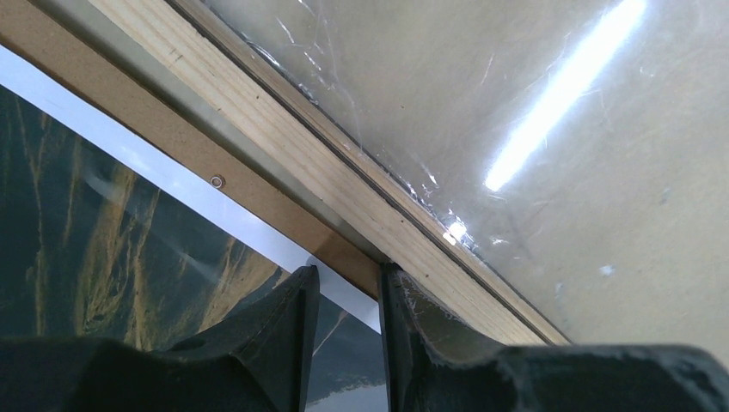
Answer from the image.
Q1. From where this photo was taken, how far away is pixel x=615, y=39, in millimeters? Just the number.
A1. 125

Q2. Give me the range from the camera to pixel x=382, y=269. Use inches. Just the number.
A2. 6

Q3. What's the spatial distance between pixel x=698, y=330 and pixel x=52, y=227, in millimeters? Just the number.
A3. 283

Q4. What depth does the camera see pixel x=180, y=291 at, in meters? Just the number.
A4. 0.15

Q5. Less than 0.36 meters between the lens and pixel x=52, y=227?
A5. Yes

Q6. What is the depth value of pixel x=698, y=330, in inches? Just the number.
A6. 7

